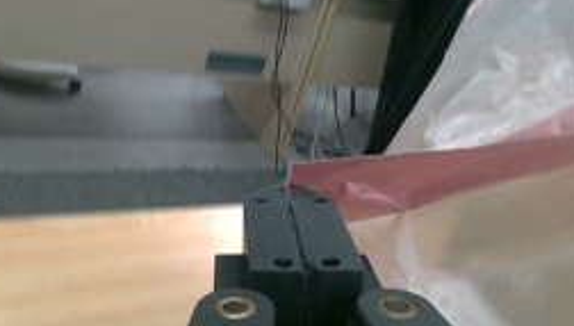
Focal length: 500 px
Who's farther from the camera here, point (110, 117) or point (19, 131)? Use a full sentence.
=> Seen from the camera, of point (110, 117) and point (19, 131) the further one is point (110, 117).
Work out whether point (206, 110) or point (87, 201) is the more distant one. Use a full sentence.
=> Between point (87, 201) and point (206, 110), the one that lies farther from the camera is point (206, 110).
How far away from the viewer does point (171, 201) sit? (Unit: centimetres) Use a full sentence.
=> The depth of point (171, 201) is 152 centimeters.
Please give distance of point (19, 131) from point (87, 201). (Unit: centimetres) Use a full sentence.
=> Point (87, 201) lies at a distance from point (19, 131) of about 44 centimeters.
